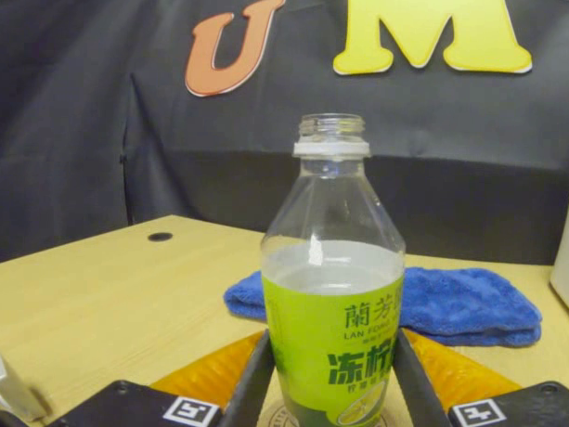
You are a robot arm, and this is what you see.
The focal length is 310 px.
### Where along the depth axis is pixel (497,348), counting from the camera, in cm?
Close to 21 cm.

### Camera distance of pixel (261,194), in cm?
About 65 cm from the camera.

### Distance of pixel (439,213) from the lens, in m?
Approximately 0.43 m.

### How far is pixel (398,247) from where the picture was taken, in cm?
About 11 cm.

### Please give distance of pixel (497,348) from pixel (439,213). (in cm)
Looks like 27 cm.

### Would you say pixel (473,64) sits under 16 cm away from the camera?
No.

